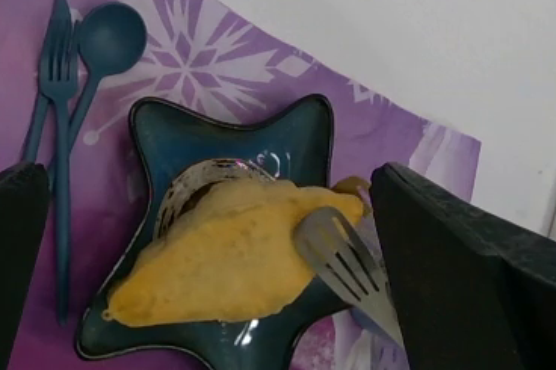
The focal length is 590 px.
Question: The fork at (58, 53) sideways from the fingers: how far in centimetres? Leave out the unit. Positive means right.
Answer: -9.6

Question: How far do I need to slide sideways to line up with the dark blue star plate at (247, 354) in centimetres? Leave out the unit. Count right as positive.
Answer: 1.5

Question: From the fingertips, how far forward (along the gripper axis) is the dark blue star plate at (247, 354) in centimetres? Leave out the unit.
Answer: 3.3

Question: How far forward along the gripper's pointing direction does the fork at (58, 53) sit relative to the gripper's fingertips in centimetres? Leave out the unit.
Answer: 16.2

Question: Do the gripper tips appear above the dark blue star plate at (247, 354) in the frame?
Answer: yes

